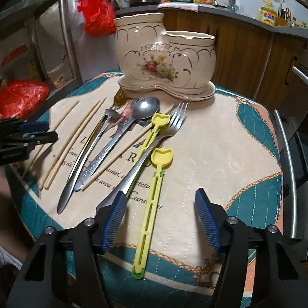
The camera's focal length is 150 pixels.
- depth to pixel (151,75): 22.0 centimetres
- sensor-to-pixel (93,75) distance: 96.5 centimetres
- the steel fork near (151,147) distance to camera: 16.7 centimetres
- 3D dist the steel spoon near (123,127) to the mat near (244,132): 17.6 centimetres
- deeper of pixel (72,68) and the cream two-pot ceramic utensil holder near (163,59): pixel (72,68)
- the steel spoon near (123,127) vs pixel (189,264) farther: the steel spoon near (123,127)
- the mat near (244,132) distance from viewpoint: 18.6 centimetres
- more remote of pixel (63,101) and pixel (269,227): pixel (63,101)
